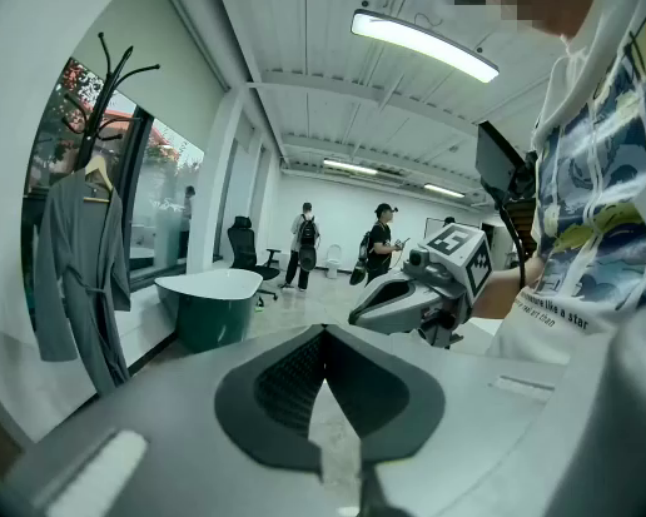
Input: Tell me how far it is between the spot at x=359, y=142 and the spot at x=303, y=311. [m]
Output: 2.862 m
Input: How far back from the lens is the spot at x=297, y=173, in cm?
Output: 411.3 cm
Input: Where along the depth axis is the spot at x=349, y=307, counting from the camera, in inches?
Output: 113.8 in
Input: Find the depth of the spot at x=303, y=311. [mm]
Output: 2557 mm
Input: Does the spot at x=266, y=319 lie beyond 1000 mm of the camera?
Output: yep
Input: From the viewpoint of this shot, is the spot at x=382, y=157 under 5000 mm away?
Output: yep
